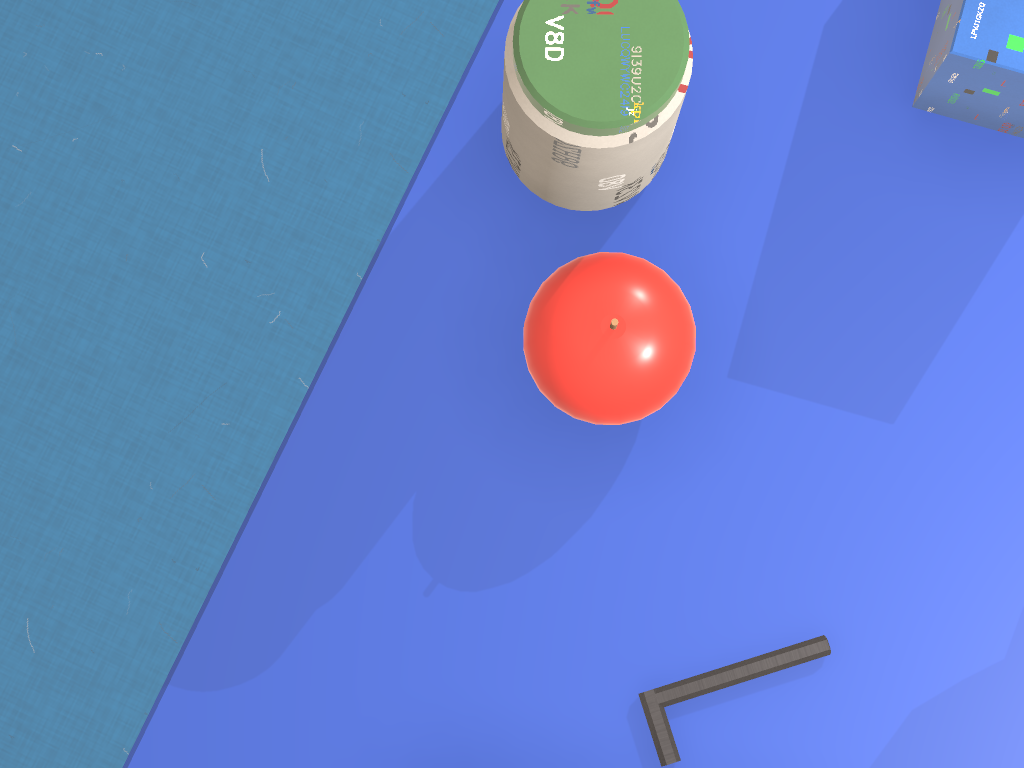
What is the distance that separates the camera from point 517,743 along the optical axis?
1.003 metres

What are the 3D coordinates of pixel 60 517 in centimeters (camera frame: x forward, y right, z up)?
(180.6, -30.2, -8.9)

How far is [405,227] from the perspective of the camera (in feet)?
3.375

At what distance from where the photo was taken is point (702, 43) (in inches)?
40.93

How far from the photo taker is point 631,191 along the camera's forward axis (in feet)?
3.314

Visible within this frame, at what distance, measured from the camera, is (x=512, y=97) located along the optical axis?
92.5 centimetres

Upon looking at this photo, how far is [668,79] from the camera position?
899 millimetres

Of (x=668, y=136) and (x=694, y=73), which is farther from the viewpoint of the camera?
(x=694, y=73)

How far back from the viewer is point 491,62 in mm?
1038

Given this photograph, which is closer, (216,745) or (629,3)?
(629,3)

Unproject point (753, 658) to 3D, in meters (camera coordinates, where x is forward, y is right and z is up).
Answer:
(1.005, 0.090, -0.102)

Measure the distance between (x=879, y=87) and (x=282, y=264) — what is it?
84.7cm

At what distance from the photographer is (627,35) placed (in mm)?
901

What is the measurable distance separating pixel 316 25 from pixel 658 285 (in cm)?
92.1

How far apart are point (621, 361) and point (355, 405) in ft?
0.372

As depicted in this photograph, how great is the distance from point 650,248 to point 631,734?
0.603 ft

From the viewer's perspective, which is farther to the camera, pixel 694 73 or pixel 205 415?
pixel 205 415
